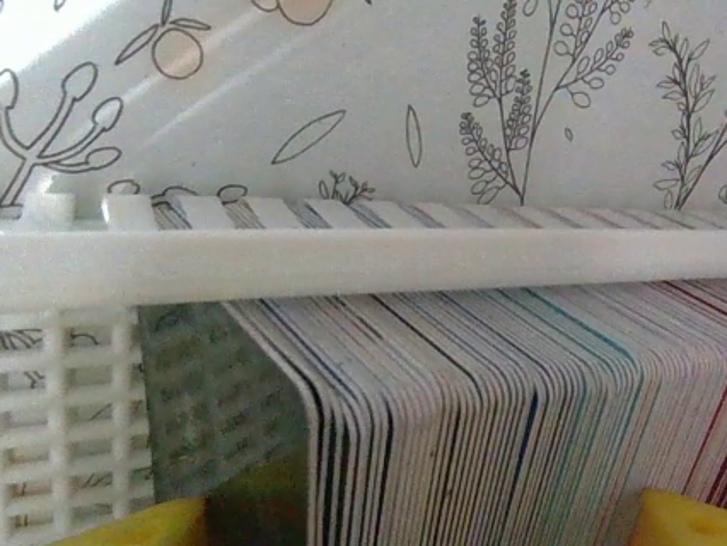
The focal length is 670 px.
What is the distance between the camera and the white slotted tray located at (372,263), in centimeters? 7.4 cm.
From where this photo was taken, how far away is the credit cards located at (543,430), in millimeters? 73 mm.
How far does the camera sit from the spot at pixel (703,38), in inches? 5.0 in.
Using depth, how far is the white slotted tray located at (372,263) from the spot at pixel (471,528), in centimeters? 3.3 cm.
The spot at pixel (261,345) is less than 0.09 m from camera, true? Yes.
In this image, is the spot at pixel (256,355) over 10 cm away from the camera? No.
